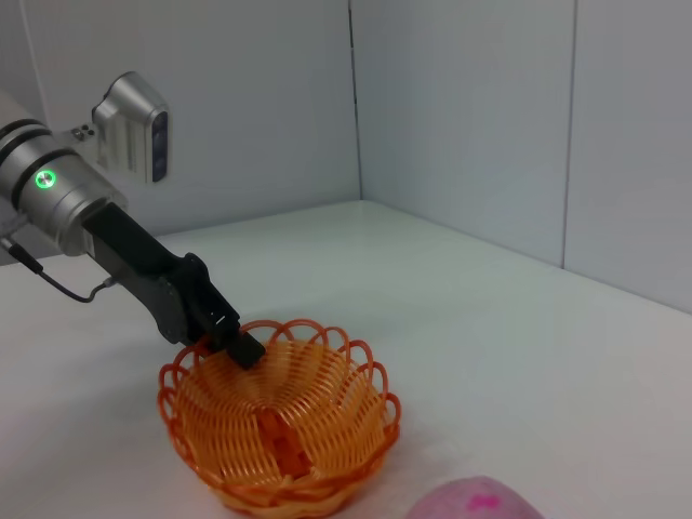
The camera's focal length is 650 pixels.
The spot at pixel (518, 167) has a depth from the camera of 0.667 m.
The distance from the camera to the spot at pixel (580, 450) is 0.365 m.
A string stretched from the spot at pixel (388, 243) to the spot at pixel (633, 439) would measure 0.412 m.
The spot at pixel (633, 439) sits 0.372 m from the camera.
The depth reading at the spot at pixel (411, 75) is 0.799 m.
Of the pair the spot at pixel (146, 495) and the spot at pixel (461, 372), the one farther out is the spot at pixel (461, 372).
